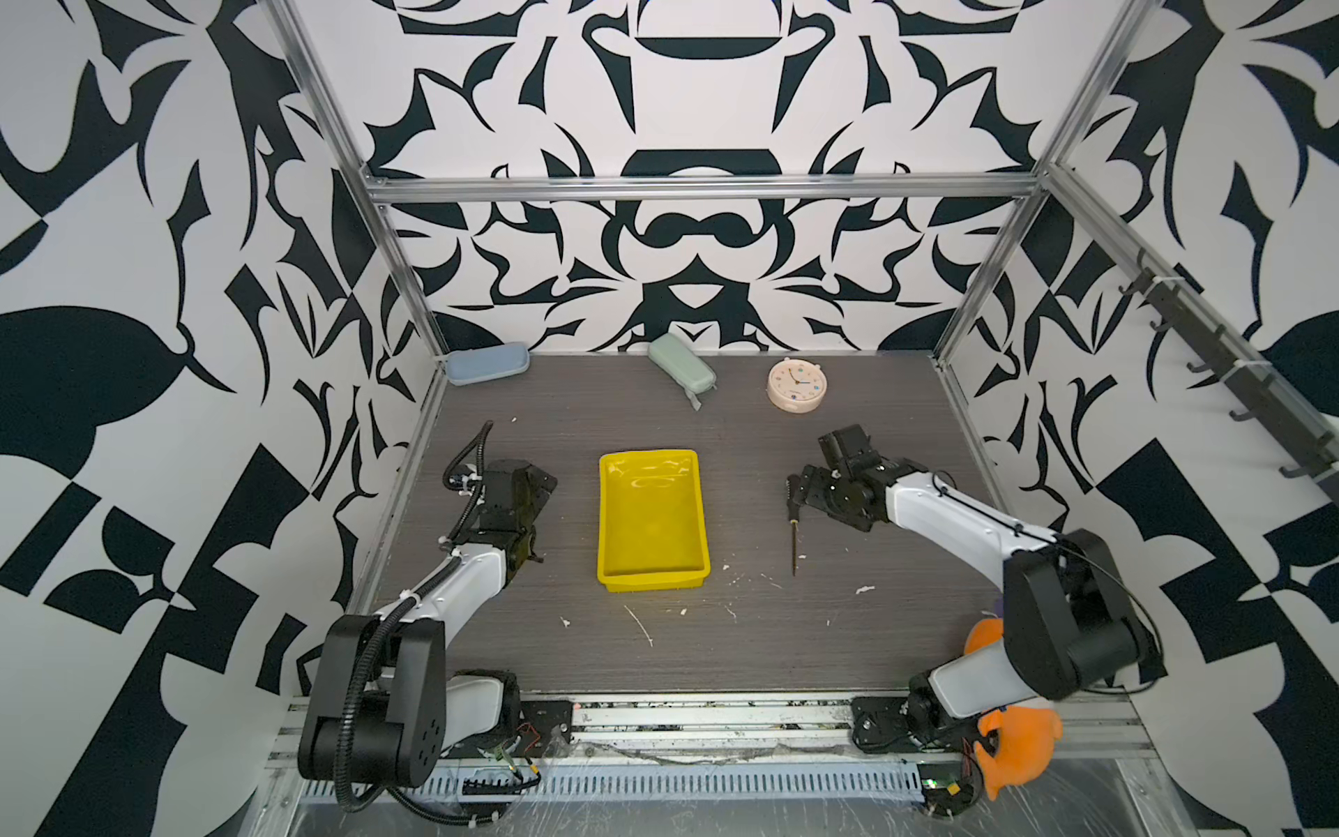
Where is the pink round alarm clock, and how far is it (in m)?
(796, 386), 1.142 m
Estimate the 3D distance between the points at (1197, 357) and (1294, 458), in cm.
15.0
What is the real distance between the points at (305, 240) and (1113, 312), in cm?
125.3
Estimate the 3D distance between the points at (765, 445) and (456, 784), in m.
0.764
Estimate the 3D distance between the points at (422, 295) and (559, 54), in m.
0.582
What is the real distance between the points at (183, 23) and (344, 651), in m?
0.890
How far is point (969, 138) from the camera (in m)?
0.905
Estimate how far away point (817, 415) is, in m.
1.130
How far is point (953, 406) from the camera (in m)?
1.190
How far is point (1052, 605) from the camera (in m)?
0.447
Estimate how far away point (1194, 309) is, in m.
0.659
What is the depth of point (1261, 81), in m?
0.606
